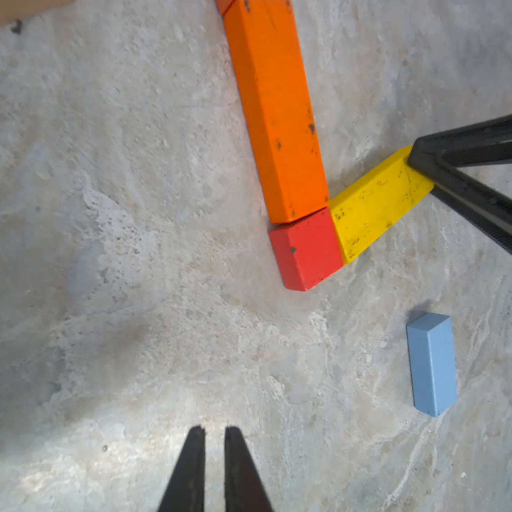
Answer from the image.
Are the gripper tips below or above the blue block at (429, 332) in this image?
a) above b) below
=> b
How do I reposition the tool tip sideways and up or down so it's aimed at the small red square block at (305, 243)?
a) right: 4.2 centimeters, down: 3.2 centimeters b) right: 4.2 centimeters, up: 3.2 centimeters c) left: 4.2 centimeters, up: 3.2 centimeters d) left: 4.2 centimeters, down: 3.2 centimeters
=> b
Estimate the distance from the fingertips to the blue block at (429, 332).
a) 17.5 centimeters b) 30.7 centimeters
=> a
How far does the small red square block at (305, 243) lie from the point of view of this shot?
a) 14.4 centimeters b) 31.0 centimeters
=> a
